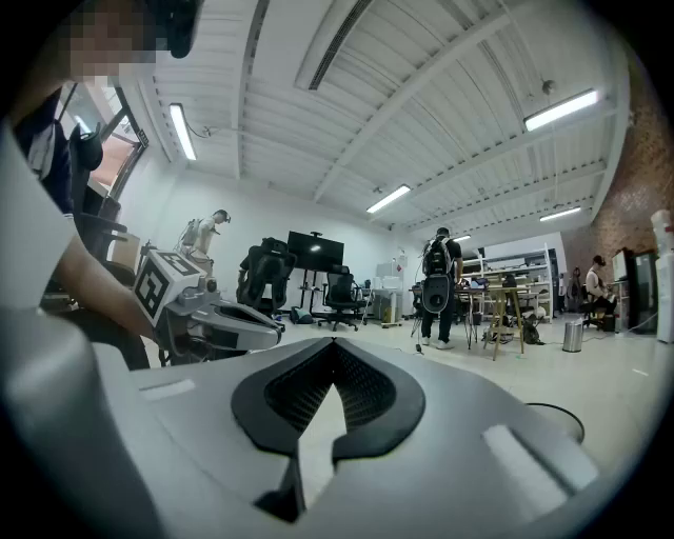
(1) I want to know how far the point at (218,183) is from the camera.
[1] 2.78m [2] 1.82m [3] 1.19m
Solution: [1]
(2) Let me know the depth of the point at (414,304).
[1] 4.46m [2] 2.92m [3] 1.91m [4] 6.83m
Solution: [1]
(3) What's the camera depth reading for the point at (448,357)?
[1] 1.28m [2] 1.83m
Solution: [1]
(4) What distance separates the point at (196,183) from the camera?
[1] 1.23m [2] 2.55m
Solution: [2]
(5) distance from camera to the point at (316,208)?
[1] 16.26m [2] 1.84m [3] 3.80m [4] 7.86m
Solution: [3]
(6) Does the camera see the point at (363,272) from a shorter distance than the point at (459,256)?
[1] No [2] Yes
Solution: [1]
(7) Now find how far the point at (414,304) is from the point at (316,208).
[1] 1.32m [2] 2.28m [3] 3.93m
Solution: [3]
